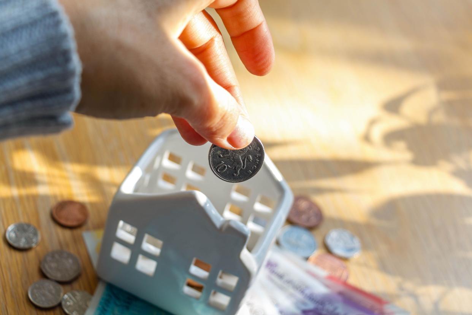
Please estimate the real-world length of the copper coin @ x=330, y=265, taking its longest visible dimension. My estimate is 23mm.
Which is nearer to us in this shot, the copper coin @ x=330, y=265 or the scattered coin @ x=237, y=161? Looks like the scattered coin.
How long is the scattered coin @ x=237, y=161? 26mm, roughly.
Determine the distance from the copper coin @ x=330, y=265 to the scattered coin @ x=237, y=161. About 97mm apart.
